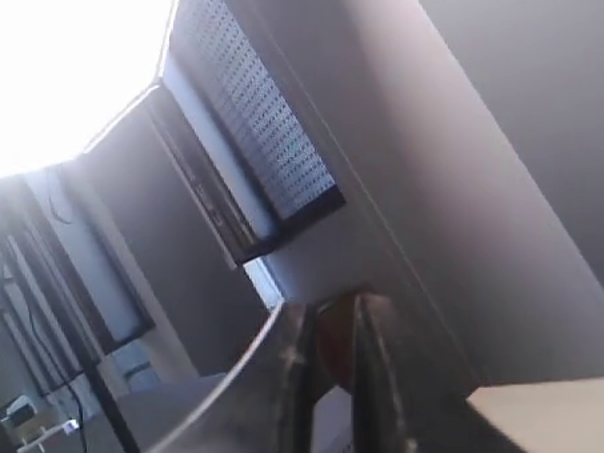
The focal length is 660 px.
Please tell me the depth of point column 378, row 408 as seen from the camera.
~0.091 metres
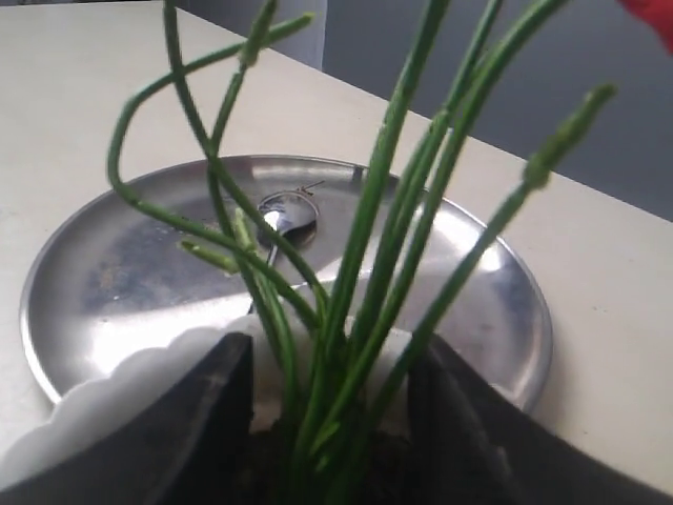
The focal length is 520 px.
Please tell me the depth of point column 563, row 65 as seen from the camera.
~0.626 metres
